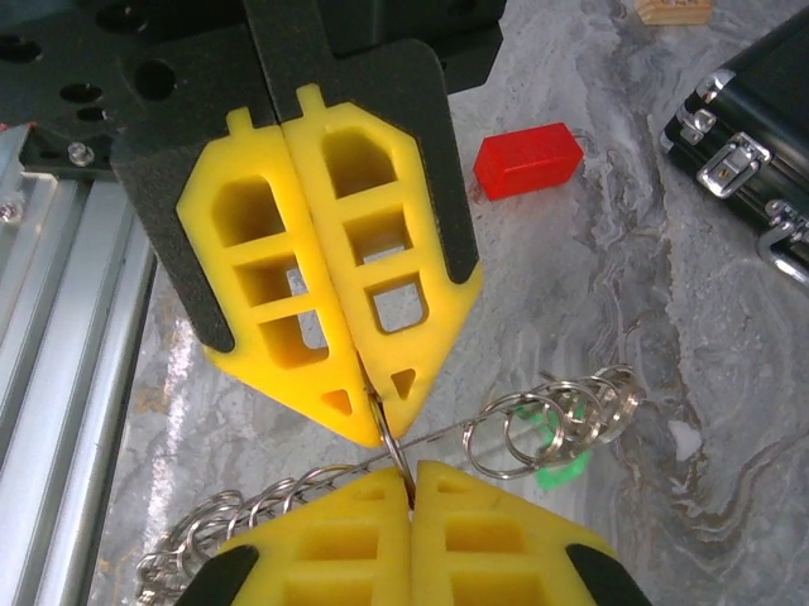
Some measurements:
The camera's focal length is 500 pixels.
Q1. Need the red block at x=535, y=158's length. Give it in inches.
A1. About 2.7 inches.

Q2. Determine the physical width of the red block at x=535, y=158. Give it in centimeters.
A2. Maybe 3.8 centimeters.

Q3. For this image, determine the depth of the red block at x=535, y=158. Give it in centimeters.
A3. Somewhere near 30.5 centimeters.

